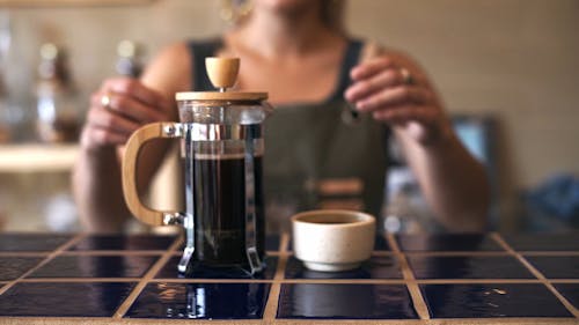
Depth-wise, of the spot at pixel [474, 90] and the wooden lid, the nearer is the wooden lid.
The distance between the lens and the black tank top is 1.6m.
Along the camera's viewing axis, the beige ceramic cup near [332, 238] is 1.0m out.
